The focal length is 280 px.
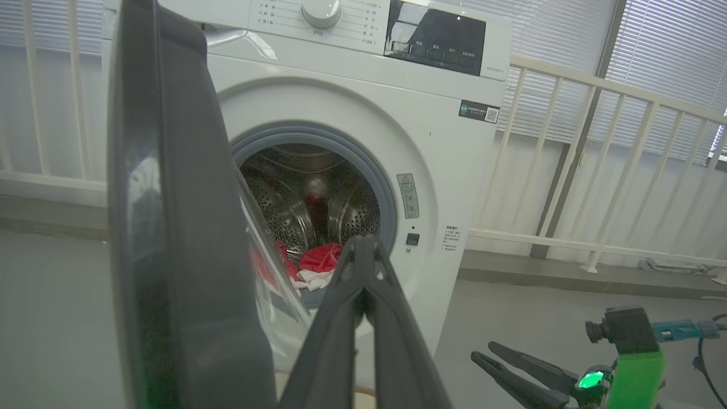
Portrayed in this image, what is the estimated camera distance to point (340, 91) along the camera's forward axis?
42.1cm

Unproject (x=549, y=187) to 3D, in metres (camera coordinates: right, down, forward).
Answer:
(0.947, -0.043, 1.385)

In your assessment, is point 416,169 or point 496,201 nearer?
point 416,169

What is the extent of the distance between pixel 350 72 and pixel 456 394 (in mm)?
818

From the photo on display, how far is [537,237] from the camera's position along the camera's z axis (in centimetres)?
143.3

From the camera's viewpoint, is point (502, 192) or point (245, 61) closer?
point (245, 61)

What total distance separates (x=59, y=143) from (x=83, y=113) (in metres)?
0.19

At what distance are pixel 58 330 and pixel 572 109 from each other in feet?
6.69

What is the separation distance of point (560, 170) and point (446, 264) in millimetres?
1205

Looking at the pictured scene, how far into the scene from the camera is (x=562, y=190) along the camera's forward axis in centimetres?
136.2

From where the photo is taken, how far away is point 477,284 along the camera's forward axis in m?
1.31

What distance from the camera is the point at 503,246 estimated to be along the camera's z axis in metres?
1.54

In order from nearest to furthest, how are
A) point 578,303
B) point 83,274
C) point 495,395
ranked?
1. point 495,395
2. point 83,274
3. point 578,303

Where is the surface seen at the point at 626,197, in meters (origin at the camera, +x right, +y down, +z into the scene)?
(1.315, 0.008, 1.326)

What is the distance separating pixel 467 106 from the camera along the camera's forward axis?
1.423 feet

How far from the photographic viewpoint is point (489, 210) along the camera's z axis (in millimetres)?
1442

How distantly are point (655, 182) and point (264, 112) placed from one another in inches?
70.89

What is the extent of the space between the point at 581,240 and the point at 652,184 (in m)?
0.42

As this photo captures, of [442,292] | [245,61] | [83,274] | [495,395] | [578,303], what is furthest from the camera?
[578,303]

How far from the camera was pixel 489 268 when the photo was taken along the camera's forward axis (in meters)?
1.36

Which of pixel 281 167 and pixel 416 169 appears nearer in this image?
pixel 416 169

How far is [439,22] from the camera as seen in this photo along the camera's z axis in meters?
0.41

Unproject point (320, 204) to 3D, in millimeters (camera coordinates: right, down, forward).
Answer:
(-125, 25, 831)
